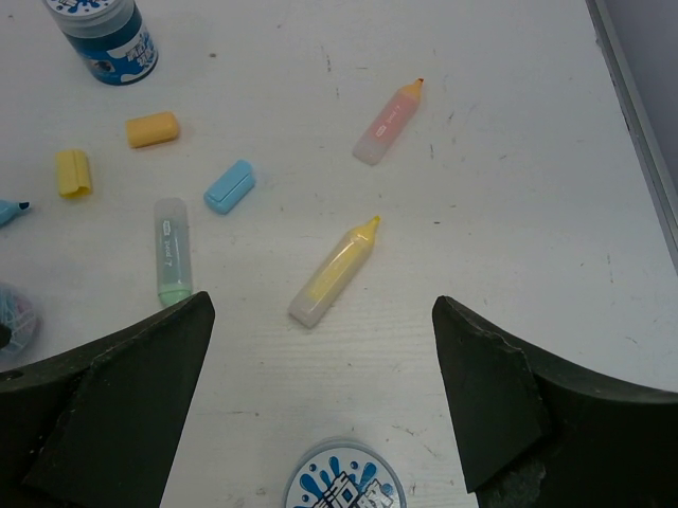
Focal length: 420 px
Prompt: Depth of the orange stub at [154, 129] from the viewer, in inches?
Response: About 13.6 inches

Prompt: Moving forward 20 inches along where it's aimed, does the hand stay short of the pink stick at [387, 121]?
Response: No

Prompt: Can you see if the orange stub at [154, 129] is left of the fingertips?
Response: Yes

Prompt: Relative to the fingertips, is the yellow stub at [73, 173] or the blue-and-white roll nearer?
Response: The blue-and-white roll

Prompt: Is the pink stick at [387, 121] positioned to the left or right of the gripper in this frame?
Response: Right

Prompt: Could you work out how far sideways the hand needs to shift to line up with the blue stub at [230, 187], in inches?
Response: Left by 3.2 inches

